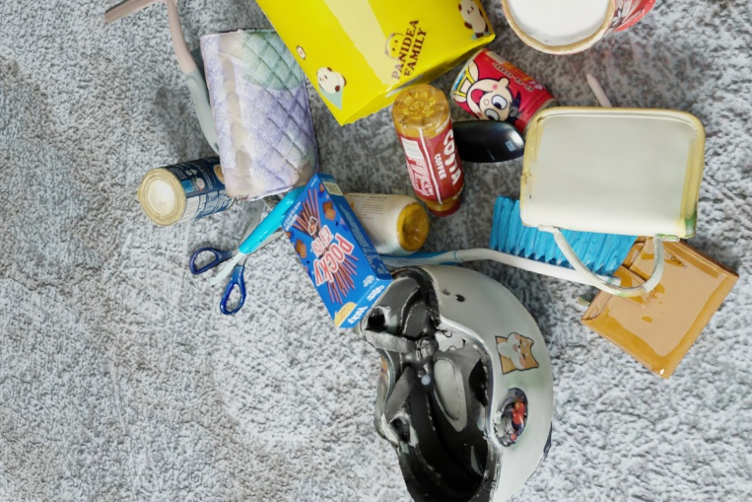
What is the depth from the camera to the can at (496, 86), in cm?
94.1
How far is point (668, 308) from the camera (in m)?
0.907
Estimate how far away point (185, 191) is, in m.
1.108
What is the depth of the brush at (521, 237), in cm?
98.5
